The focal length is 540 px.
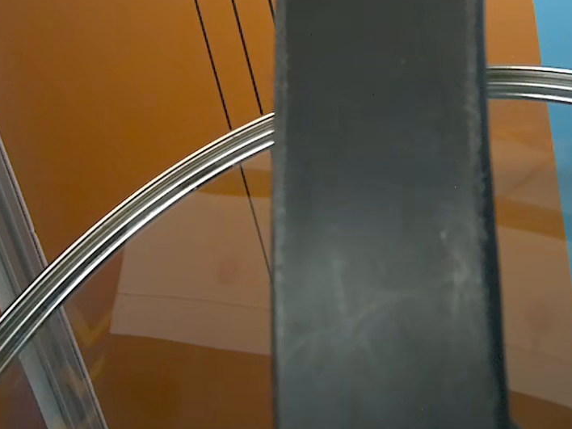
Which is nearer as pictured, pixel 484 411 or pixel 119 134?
pixel 484 411

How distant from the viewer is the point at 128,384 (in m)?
0.729

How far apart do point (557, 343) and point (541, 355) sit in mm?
17

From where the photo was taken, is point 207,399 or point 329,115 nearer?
point 329,115

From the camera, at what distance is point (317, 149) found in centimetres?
8.0

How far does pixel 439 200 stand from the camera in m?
0.072

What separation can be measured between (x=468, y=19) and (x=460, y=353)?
0.046 meters

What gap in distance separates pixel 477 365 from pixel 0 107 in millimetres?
692

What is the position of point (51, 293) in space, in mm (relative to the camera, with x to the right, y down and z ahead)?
(-71, 21, 196)

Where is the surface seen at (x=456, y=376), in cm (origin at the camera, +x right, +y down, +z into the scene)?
(2.2, 1.9, 6.8)

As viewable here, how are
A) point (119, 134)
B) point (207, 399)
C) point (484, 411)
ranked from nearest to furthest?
point (484, 411)
point (119, 134)
point (207, 399)

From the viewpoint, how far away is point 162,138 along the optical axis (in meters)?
0.546

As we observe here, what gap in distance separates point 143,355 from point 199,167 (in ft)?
1.757

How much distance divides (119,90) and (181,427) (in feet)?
1.223

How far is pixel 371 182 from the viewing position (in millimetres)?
76

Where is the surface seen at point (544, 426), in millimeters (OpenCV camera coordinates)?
(213, 161, 434)

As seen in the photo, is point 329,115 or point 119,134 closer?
point 329,115

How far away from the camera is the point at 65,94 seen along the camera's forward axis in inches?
23.53

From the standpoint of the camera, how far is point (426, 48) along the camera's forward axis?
0.079m

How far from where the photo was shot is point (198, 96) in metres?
0.503

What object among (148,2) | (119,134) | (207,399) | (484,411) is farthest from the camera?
(207,399)

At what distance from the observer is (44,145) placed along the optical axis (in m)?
0.645

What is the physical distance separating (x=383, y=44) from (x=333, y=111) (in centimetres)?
1.3
